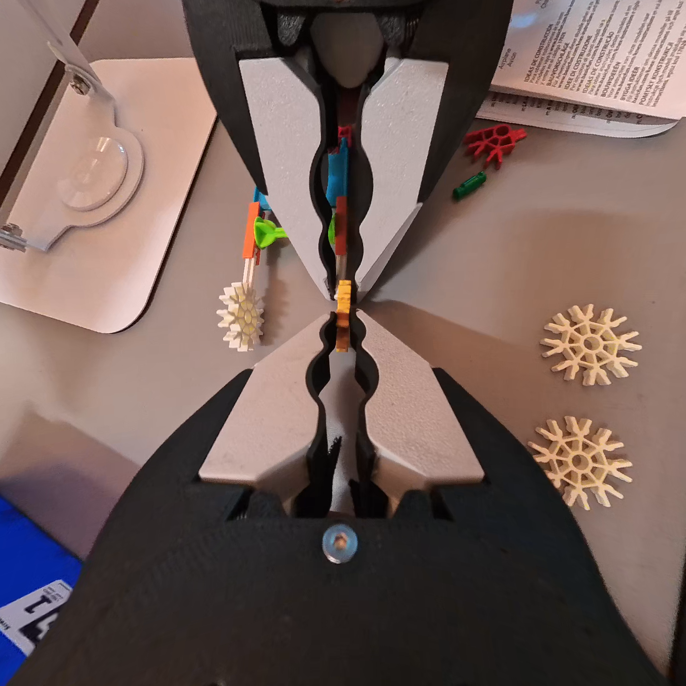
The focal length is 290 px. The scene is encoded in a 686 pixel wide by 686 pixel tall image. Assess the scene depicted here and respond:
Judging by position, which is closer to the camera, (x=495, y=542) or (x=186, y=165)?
(x=495, y=542)

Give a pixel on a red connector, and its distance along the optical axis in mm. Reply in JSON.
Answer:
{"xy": [493, 143], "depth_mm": 163}

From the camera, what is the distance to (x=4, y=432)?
20.6 centimetres

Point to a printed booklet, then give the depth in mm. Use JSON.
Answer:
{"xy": [593, 74], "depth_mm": 143}

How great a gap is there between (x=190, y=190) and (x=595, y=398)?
10.92 inches

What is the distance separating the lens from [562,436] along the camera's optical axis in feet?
0.44

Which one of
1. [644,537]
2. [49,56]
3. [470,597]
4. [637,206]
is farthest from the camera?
[49,56]

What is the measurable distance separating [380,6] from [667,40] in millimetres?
164

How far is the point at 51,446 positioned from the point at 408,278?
25.9 cm

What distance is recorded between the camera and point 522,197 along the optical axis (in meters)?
0.16

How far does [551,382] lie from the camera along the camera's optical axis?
139 millimetres

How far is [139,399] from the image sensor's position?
18.7 centimetres

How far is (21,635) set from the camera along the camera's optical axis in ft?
0.41

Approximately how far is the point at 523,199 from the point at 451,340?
0.09 metres

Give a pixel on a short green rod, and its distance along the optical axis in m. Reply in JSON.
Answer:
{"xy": [468, 185], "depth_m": 0.159}

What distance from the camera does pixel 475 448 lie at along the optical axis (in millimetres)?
69

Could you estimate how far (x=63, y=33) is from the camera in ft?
0.64

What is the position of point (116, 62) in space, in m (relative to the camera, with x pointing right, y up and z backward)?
(-0.196, 0.243, -0.249)

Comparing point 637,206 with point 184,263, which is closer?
point 637,206

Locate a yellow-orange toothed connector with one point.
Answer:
(343, 334)

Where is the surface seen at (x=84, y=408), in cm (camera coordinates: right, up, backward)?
(-17.5, -4.5, -19.5)

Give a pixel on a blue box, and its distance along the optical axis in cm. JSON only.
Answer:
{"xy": [29, 556], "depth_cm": 16.2}

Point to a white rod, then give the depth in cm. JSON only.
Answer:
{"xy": [247, 271], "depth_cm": 16.9}
